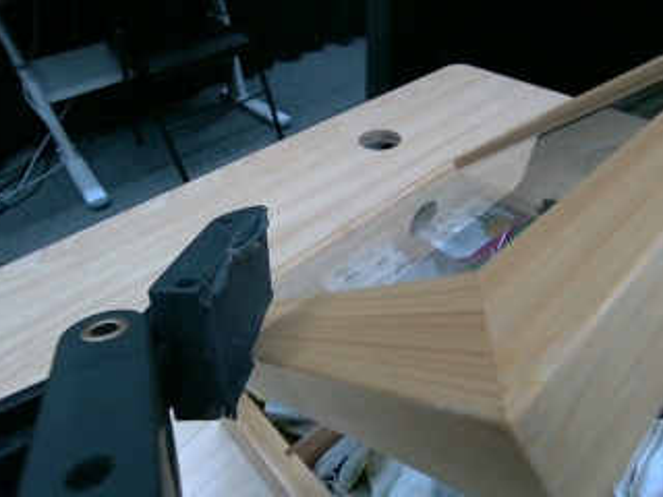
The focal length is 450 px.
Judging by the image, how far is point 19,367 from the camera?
0.33m

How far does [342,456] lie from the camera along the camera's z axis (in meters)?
0.19

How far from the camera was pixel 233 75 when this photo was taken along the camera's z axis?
2.08 meters

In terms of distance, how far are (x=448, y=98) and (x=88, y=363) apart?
23.49 inches

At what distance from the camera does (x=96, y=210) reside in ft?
5.37

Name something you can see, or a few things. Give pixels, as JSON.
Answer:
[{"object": "lid", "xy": [512, 311]}]

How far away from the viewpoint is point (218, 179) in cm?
49.2

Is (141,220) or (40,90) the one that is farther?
(40,90)

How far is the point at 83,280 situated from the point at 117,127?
193.2cm

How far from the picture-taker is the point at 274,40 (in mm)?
2404

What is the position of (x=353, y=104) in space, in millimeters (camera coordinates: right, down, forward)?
(104, -658, 2056)

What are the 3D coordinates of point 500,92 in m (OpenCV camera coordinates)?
(0.230, -0.213, 0.591)

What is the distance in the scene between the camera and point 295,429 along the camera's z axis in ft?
0.69

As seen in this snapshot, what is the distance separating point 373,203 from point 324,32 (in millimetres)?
2429

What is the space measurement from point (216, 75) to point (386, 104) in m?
1.95

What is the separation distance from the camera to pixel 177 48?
153.9 centimetres

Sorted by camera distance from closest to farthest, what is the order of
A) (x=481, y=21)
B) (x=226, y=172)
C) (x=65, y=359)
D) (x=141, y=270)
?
(x=65, y=359)
(x=141, y=270)
(x=226, y=172)
(x=481, y=21)

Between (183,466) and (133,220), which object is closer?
(183,466)
